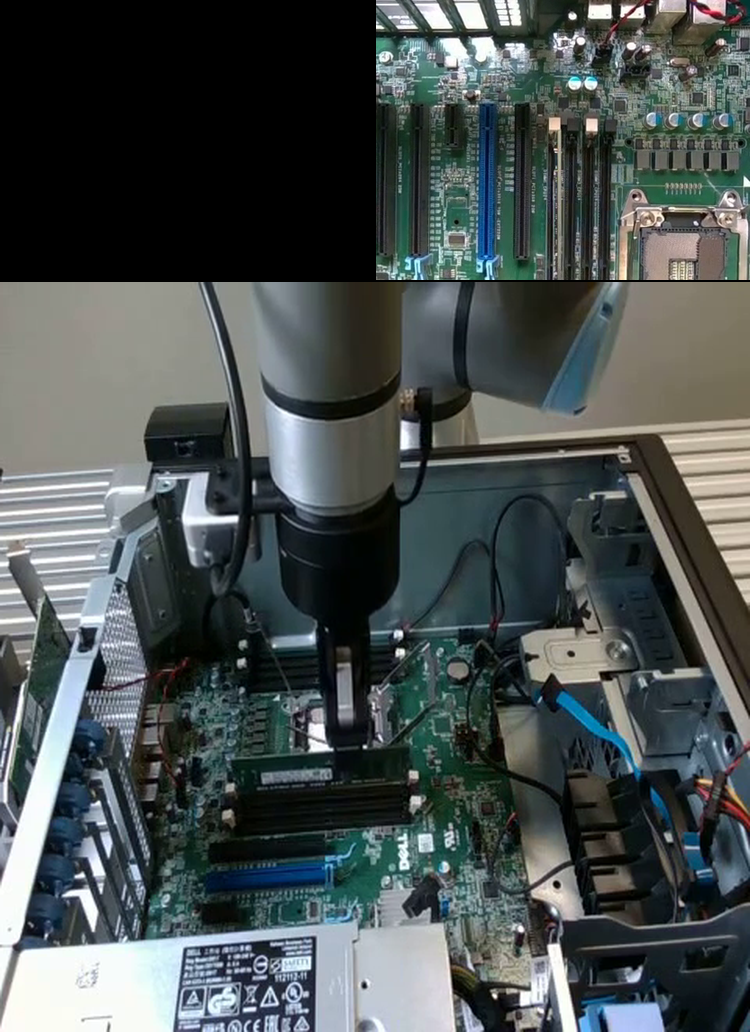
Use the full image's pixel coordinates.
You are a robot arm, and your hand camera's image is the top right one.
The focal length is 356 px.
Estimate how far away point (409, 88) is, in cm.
21.5
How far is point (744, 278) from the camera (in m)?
0.209
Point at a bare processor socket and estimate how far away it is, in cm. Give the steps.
Position in the image: (686, 271)
Endpoints: (619, 271), (746, 272)
Size in pixels = √((746 - 619)² + (272 - 271)²) = 127 px
True size ≈ 7.5 cm
Distance from the camera = focal length × true size / size in pixels = 356 × 7.5 / 127 = 21.0 cm
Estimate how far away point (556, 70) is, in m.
0.213
